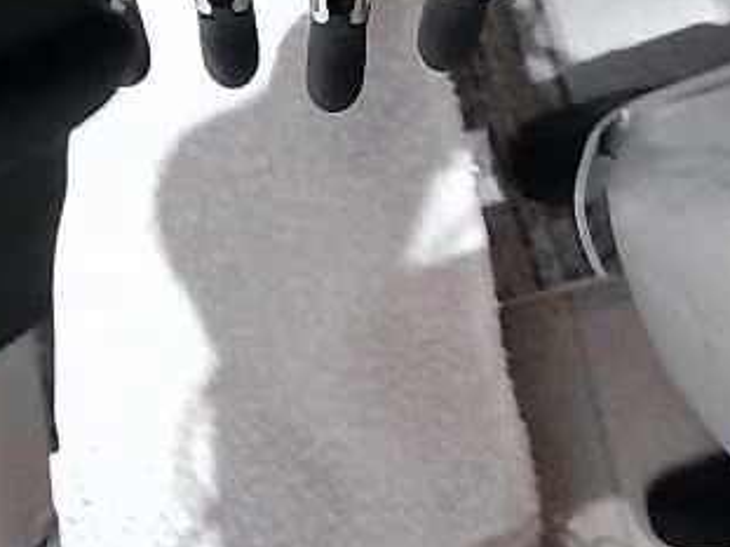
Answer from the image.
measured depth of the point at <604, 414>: 58.9 cm
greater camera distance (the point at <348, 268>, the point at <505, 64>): the point at <505, 64>
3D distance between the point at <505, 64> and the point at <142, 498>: 43.7 cm
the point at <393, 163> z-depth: 37.4 cm
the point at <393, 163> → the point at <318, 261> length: 6.2 cm
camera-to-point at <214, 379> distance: 35.0 cm
